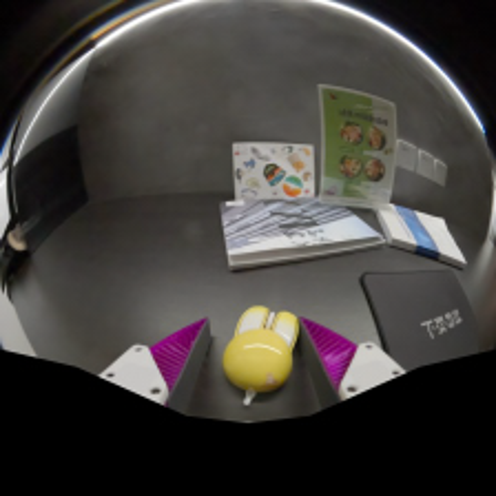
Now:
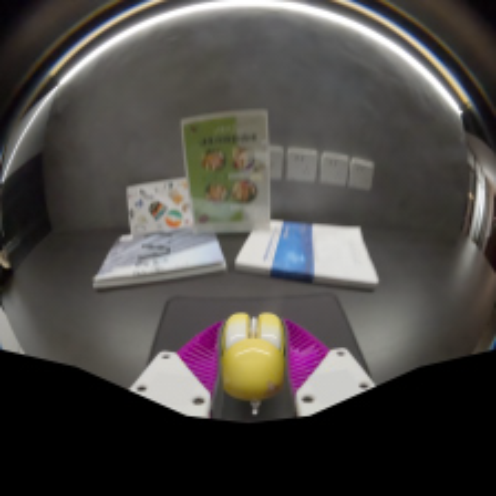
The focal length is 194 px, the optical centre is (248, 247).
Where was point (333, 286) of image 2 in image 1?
[446, 264]
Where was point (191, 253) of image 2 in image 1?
[342, 225]
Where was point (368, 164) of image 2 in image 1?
[444, 165]
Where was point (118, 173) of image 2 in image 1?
[212, 128]
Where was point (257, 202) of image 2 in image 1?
[383, 182]
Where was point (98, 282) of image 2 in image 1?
[237, 258]
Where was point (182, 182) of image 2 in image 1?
[304, 148]
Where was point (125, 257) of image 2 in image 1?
[256, 226]
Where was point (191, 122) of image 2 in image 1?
[330, 90]
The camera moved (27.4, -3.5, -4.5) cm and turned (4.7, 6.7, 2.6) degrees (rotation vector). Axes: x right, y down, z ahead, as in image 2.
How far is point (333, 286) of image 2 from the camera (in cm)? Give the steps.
In image 1: (446, 264)
Lens distortion: too large to triangulate
Depth ~ 35.1 cm
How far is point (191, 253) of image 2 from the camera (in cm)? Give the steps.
In image 1: (342, 225)
Lens distortion: too large to triangulate
Depth ~ 42.7 cm
